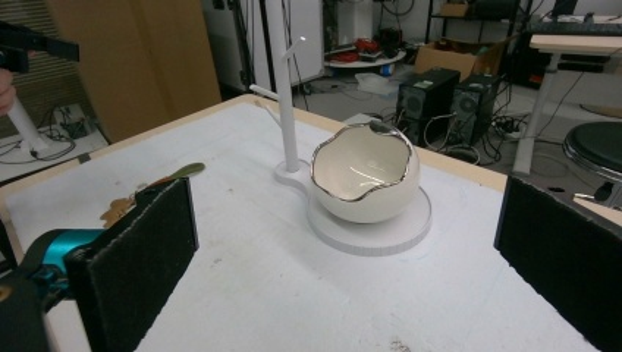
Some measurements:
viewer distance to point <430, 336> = 0.3 metres
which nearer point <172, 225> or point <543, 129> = point <172, 225>
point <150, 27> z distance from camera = 1.8 metres
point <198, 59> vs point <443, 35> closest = point <198, 59>
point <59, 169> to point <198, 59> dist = 1.7 metres
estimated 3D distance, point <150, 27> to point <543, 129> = 2.4 metres
